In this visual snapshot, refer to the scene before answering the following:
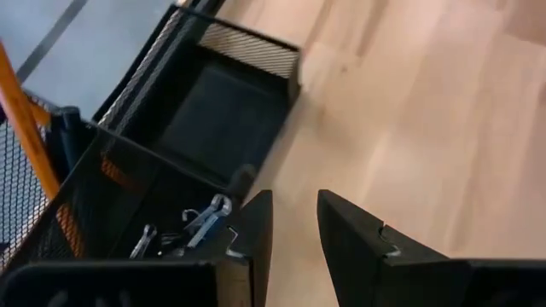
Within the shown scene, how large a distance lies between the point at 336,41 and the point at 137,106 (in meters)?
0.17

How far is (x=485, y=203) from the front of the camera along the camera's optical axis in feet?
0.64

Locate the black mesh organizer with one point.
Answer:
(205, 128)

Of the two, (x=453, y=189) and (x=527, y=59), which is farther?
(x=527, y=59)

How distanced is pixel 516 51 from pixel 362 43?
0.12 metres

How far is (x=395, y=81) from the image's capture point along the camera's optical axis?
0.745 ft

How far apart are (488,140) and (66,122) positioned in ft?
0.89

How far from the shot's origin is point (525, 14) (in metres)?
0.23

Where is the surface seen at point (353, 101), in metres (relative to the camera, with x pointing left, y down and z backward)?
(-0.064, -0.045, -0.226)

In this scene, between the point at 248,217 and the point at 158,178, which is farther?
the point at 158,178

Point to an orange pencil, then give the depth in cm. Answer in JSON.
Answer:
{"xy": [25, 128], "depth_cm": 12.1}

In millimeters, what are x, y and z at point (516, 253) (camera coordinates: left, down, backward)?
(-164, 66, -185)

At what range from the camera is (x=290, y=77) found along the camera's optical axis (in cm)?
18.7

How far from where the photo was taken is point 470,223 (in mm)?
193

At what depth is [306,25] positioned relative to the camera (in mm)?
250

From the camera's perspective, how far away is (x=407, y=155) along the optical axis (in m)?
0.21

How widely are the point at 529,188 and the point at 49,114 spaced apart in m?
0.30

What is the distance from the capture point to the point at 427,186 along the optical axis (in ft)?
0.66

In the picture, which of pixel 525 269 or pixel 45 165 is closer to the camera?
pixel 525 269
